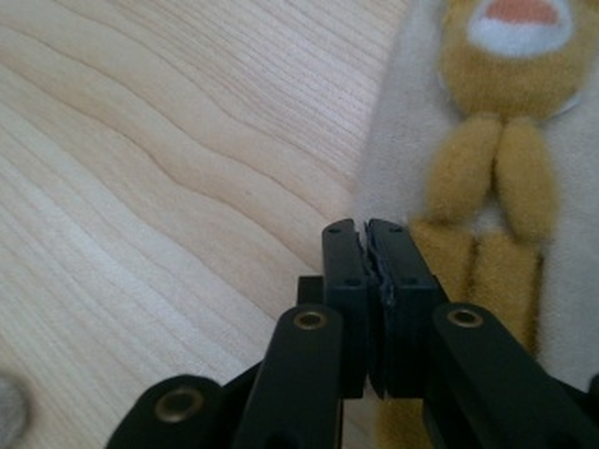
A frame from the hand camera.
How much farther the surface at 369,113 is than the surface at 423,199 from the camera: 1.1 in.
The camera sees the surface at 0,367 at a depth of 5.0 in.
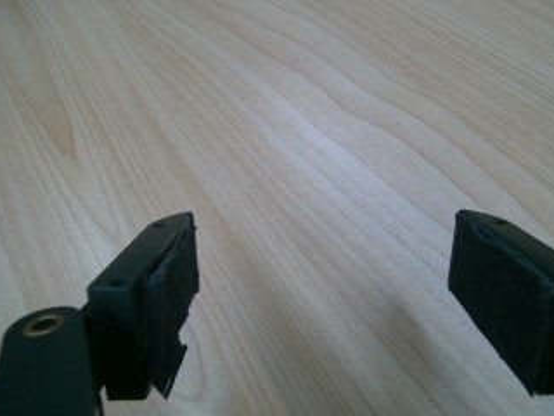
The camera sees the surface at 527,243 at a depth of 2.9 in.
